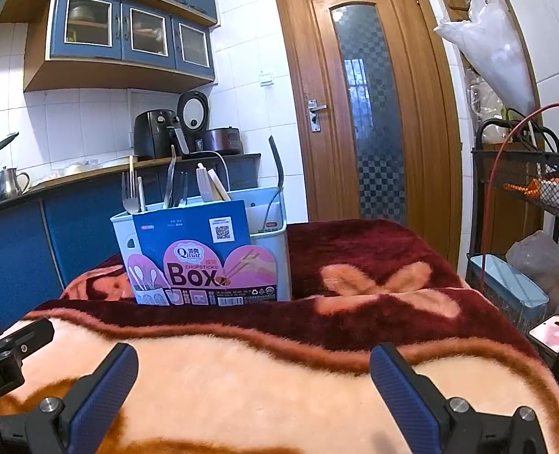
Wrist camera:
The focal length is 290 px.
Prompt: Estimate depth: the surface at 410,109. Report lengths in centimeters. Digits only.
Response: 126.1

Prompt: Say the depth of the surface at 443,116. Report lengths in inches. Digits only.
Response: 47.1

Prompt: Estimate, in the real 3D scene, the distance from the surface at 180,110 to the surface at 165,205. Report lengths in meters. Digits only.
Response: 1.387

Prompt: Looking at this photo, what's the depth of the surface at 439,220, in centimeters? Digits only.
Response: 133.4

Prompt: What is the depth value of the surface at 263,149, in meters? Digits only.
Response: 1.644

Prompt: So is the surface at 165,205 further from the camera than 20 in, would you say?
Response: no

